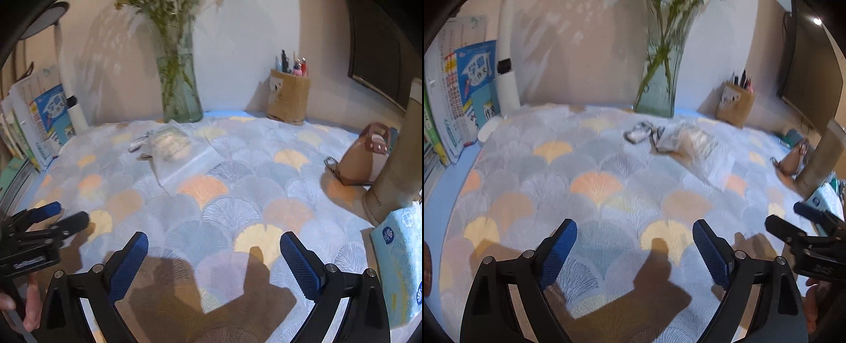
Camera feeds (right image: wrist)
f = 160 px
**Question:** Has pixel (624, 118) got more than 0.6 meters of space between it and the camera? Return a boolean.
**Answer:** false

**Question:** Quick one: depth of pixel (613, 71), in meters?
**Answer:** around 0.313 meters

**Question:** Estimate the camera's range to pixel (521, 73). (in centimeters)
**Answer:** around 25.5 centimeters

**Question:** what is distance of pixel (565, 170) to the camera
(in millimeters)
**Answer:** around 182 millimeters

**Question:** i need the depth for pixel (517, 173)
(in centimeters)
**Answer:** around 16.6 centimeters

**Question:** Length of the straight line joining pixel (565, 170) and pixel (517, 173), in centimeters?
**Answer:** around 6.7 centimeters

